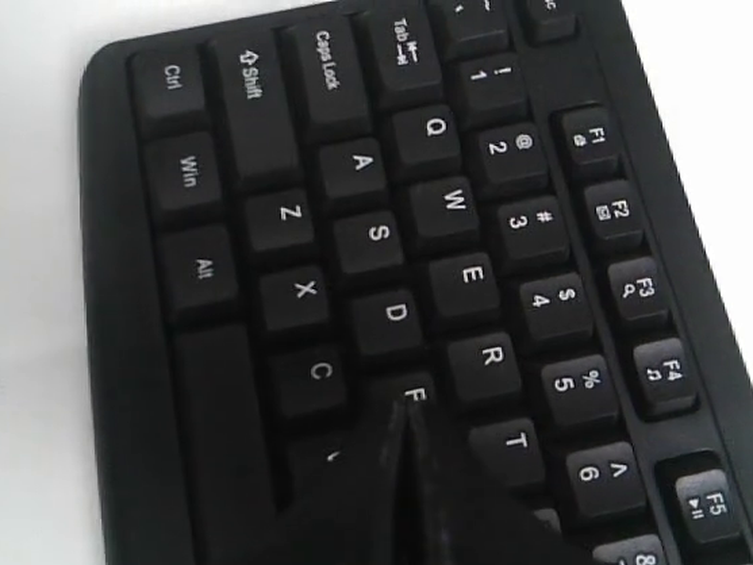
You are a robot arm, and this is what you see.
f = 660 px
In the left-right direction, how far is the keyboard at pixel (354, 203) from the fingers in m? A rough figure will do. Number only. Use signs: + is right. -0.01
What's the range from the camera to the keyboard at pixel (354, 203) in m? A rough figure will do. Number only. 0.15
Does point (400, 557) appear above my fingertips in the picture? no
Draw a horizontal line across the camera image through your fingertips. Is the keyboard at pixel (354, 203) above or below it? above
